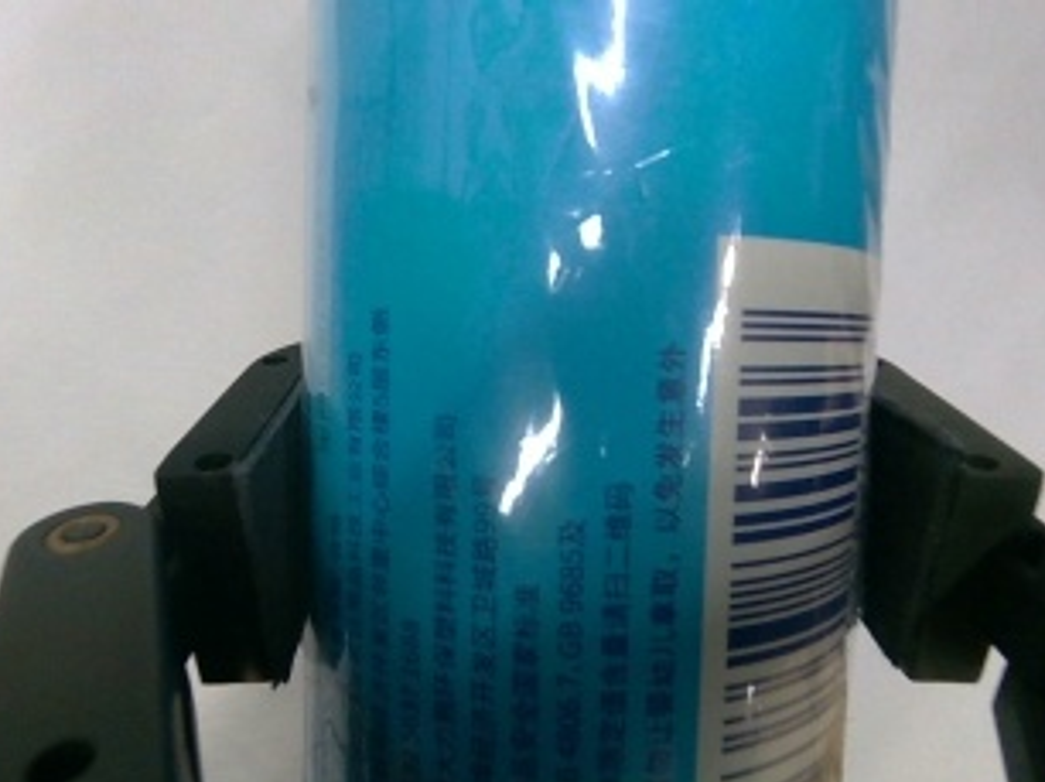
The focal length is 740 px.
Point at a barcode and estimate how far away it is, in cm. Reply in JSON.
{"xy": [790, 401], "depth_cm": 7.1}
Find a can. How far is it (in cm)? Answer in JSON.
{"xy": [599, 169], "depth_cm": 6.5}
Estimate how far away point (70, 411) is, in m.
0.16
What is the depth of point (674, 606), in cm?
6.9
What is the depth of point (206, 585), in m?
0.08
